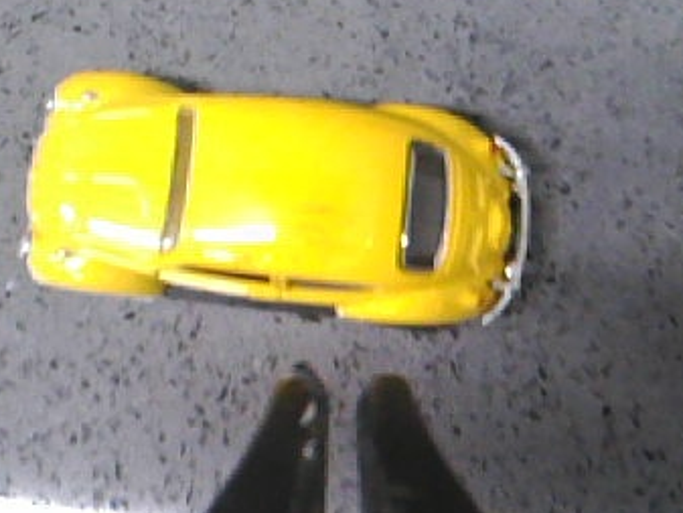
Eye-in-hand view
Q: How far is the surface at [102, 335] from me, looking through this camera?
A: I'd say 0.228 m.
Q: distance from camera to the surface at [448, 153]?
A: Its depth is about 0.205 m.
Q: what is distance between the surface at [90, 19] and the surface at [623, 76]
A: Close to 0.127 m.
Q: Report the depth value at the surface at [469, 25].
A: It's about 0.232 m away.
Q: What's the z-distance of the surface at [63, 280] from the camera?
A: That's 0.212 m.
